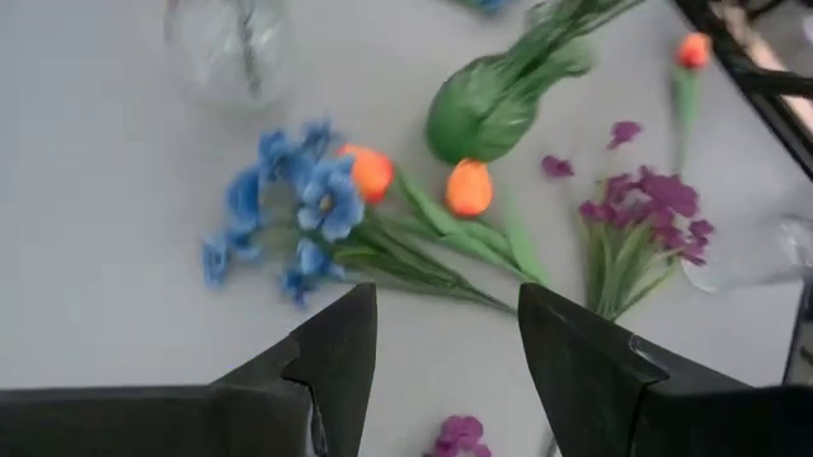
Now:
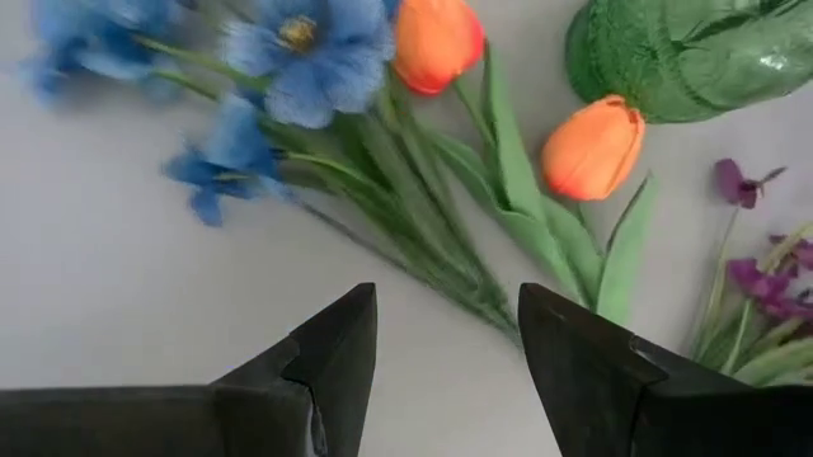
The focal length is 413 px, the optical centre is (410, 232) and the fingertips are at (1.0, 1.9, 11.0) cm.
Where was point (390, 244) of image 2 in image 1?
[399, 280]
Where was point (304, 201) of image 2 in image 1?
[345, 279]
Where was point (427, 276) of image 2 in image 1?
[423, 289]
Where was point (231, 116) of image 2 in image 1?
[306, 248]
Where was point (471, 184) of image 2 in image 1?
[419, 233]
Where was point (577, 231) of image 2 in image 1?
[484, 230]
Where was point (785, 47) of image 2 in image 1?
[515, 116]
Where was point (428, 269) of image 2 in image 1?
[420, 283]
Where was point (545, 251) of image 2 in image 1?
[473, 247]
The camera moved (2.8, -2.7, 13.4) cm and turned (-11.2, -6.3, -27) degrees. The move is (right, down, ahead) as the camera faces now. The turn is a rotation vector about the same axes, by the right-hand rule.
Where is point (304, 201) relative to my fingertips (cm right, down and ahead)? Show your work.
Match in image 1: (345, 279)
Lens distortion: small
Without the rotation = (345, 279) rotated by (11.2, 6.3, 27) degrees = (394, 177)
Parallax in x = 394 - 304 = 90 px
Pixels from centre = 394 - 410 = -16 px
Depth = (focal length * move right - pixels from centre * move ahead) / parallax = (413 * 2.8 - (-16) * 13.4) / 90 = (1156.4 - (-214.4)) / 90 = 1370.8 / 90 = 15.2 cm
Right of the camera = (x - centre x) * depth / focal length = (304 - 410) * 15.2 / 413 = -3.9 cm
Down from the camera = (y - centre y) * depth / focal length = (201 - 232) * 15.2 / 413 = -1.1 cm
Offset = (right, down, depth) - fingertips = (-3.9, -1.1, 15.2) - (1.0, 1.9, 11.0) = (-4.9, -3.0, 4.2) cm
Between the fingers? no
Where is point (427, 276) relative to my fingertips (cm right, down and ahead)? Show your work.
Match in image 1: (423, 289)
Lens distortion: small
Without the rotation = (423, 289) rotated by (11.2, 6.3, 27) degrees = (458, 221)
Parallax in y = 221 - 276 = -55 px
Pixels from centre = 221 - 232 = -11 px
Depth = (focal length * move down - pixels from centre * move ahead) / parallax = (413 * (-2.7) - (-11) * 13.4) / (-55) = (-1115.1 - (-147.4)) / (-55) = -967.7 / (-55) = 17.6 cm
Right of the camera = (x - centre x) * depth / focal length = (427 - 410) * 17.6 / 413 = 0.7 cm
Down from the camera = (y - centre y) * depth / focal length = (276 - 232) * 17.6 / 413 = 1.9 cm
Offset = (right, down, depth) - fingertips = (0.7, 1.9, 17.6) - (1.0, 1.9, 11.0) = (-0.3, 0.0, 6.6) cm
Between the fingers? no
